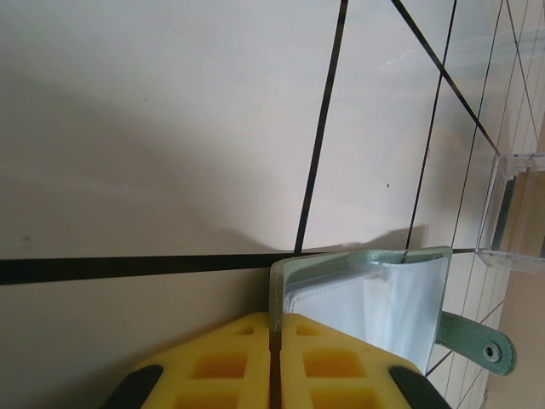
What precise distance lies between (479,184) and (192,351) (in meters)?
0.31

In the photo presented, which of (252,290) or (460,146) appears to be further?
(460,146)

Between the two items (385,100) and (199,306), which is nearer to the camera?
(199,306)

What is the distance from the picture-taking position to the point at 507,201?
0.34 m

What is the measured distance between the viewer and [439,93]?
0.597 feet

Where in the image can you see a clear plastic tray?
[515, 214]

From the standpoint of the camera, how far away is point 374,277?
0.14 metres

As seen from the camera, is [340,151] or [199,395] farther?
[340,151]

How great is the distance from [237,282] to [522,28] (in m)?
0.40

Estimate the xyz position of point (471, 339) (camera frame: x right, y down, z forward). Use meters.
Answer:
(0.108, 0.072, 0.180)

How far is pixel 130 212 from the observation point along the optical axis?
64 millimetres

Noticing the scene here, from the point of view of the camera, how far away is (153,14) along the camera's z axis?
0.200ft

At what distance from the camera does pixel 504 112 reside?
1.088 ft

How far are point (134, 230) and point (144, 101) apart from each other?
24mm

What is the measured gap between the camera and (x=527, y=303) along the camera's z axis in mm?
659

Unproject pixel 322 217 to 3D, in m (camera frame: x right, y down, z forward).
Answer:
(0.017, 0.004, 0.114)

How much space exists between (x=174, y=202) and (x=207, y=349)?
0.03 m

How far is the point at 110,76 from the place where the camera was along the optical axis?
0.06 metres
